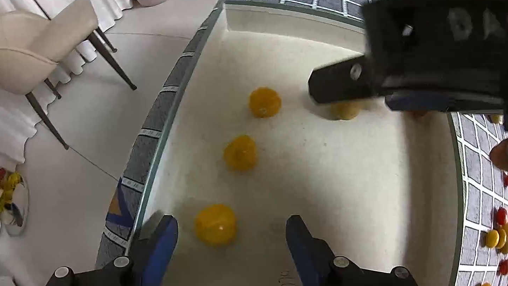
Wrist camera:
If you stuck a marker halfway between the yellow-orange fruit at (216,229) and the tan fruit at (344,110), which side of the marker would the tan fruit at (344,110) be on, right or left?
right

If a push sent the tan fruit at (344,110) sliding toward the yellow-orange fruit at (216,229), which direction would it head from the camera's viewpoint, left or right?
left

